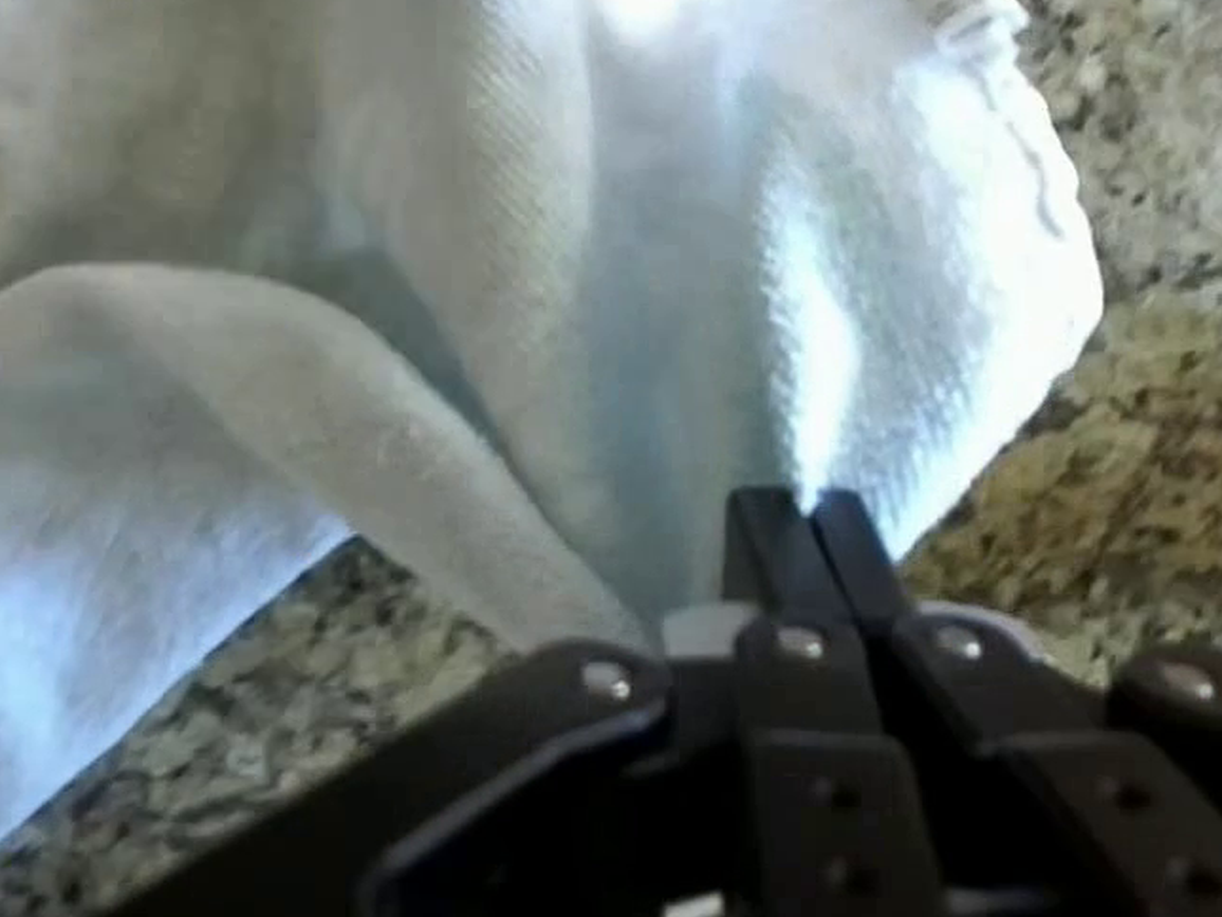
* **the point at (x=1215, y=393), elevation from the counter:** 0 centimeters
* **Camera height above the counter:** 30 centimeters
